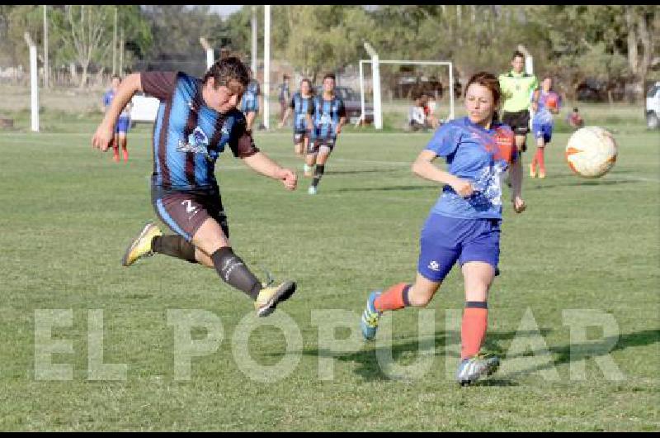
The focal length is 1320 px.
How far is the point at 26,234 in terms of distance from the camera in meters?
14.7

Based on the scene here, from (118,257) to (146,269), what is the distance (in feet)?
2.77

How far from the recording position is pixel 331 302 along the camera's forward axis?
1051cm

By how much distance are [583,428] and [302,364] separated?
87.7 inches

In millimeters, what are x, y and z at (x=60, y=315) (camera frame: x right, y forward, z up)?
(-1937, 9516, -691)

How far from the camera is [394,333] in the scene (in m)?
9.34

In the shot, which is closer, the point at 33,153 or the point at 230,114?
the point at 230,114

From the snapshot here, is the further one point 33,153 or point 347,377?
point 33,153

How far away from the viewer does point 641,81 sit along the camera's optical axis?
7056 centimetres

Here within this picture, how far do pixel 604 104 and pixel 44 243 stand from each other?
57.9 m

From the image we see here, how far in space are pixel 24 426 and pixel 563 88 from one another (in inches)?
2549

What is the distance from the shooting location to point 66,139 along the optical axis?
38000mm

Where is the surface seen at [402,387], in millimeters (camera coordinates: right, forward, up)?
(403, 7391, -938)

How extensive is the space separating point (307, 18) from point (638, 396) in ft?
236

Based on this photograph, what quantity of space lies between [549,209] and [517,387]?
11448 millimetres

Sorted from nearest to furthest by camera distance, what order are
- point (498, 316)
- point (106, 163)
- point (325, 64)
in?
point (498, 316), point (106, 163), point (325, 64)

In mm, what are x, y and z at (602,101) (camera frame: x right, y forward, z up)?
(14657, 71125, 6319)

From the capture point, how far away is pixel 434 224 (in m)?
7.97

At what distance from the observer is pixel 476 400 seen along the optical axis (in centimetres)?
706

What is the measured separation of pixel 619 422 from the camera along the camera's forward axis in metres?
6.60

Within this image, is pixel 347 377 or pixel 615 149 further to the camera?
pixel 615 149

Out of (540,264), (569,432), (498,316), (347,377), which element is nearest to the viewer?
(569,432)

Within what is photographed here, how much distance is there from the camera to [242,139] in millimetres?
8234
